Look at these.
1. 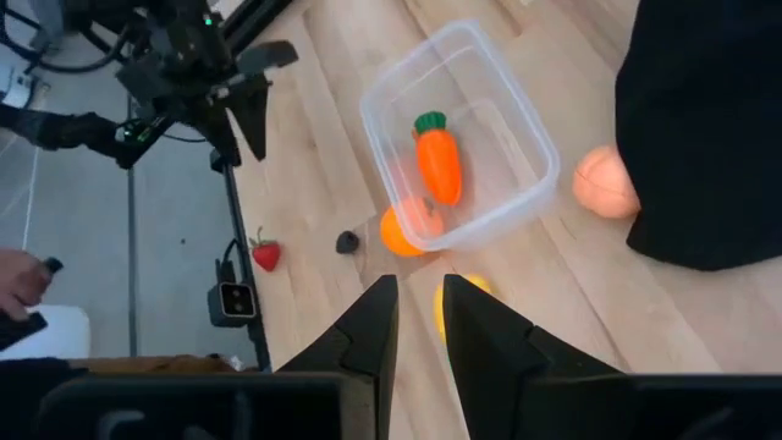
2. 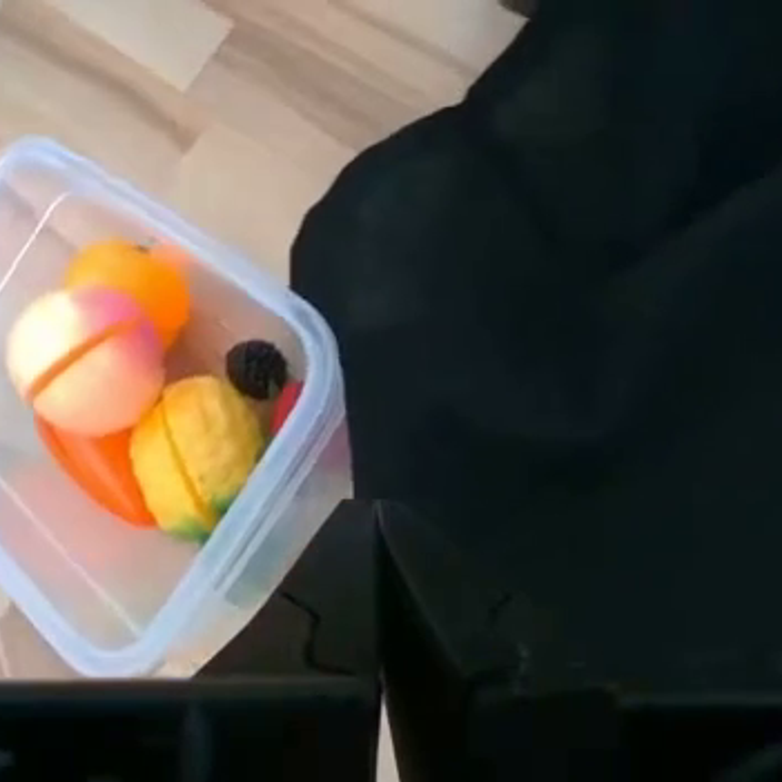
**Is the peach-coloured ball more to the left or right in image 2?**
left

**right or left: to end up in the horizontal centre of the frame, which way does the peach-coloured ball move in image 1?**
left

